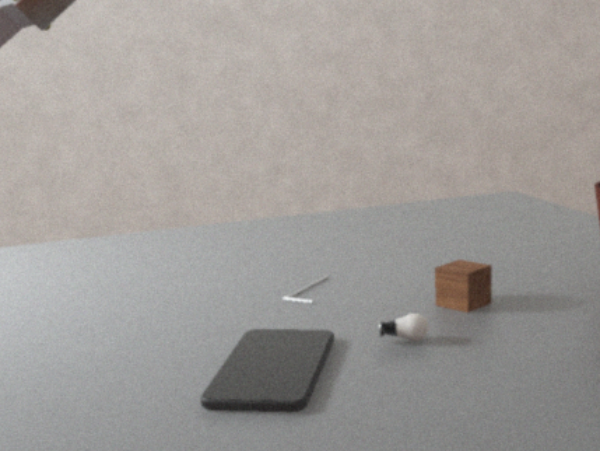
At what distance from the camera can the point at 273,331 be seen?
842mm

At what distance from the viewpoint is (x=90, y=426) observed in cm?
68.6

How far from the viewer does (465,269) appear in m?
0.898

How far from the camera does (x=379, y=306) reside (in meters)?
0.926

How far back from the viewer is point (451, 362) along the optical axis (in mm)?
775

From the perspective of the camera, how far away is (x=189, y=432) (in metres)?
0.669

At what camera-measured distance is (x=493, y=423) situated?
660 mm

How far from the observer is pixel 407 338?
2.691 ft

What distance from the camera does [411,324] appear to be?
814mm
